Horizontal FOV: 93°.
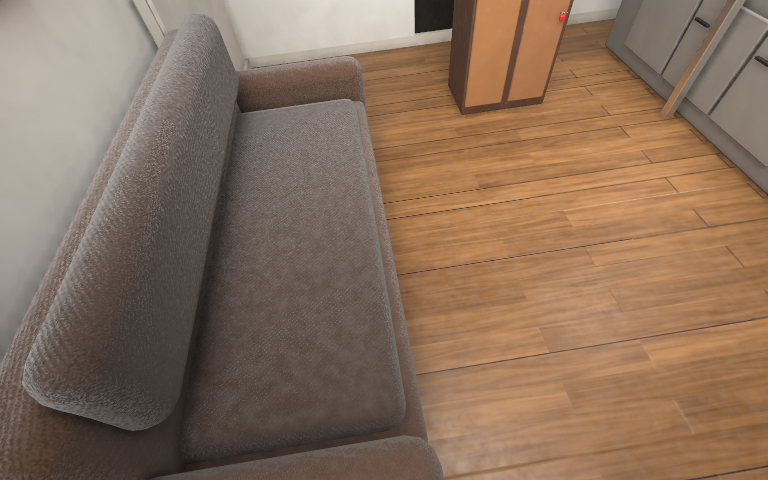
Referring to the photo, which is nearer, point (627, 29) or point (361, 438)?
point (361, 438)

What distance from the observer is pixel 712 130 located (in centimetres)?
232.8

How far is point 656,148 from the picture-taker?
2376 mm

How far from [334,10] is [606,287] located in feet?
9.658

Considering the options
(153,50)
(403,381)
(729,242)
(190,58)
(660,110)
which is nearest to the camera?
(403,381)

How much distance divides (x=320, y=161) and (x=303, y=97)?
1.913 feet

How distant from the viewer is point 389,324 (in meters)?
1.251

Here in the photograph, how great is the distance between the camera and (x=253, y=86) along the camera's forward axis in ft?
6.609

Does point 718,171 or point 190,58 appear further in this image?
point 718,171

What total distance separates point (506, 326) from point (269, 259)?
3.632 ft

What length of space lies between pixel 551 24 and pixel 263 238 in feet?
7.101

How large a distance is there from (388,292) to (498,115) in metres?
1.912

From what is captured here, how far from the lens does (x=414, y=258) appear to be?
1.987 meters

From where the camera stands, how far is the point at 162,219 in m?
0.963

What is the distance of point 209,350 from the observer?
1.208 meters

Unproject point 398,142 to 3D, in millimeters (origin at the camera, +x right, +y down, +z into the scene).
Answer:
(102, -686, 2591)

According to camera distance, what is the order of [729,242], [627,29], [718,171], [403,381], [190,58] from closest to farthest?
[403,381]
[190,58]
[729,242]
[718,171]
[627,29]

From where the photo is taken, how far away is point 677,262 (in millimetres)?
1864

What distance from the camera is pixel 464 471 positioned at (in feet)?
4.553

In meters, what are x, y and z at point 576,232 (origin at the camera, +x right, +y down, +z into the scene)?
(1.054, -0.041, 2.018)

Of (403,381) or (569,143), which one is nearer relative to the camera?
(403,381)

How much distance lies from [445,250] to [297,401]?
1166 mm

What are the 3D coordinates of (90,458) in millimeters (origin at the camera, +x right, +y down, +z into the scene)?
(-600, 447, 753)
